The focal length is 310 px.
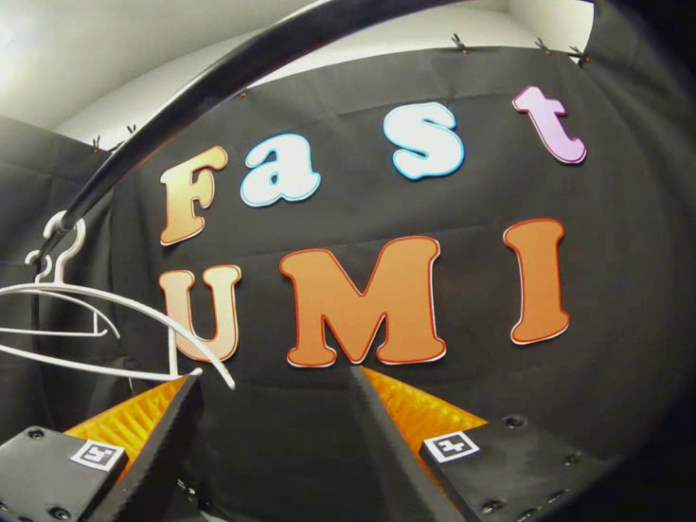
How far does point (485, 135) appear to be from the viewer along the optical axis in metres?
0.708

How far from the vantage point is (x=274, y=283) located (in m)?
0.757

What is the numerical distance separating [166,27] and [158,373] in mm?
2701

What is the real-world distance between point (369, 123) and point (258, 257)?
53.9cm

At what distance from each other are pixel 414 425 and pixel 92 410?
125.8 centimetres

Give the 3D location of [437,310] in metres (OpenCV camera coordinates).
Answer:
(0.201, 0.122, 0.648)

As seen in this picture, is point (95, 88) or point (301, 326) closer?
point (301, 326)

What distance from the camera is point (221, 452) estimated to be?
73.7 centimetres

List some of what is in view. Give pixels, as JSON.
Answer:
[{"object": "curved rail", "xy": [322, 16]}]

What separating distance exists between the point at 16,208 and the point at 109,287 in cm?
57.0

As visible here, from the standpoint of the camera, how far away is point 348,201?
2.476 feet

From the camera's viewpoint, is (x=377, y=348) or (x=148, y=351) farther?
(x=148, y=351)

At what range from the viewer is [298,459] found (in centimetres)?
67.8

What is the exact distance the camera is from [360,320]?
0.681 m

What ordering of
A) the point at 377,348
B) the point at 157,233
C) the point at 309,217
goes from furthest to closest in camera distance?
the point at 157,233
the point at 309,217
the point at 377,348

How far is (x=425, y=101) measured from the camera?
2.546 ft

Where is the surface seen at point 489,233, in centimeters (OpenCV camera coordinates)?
(33.4, -6.5, 65.4)

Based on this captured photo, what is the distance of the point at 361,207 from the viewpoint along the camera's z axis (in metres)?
0.743
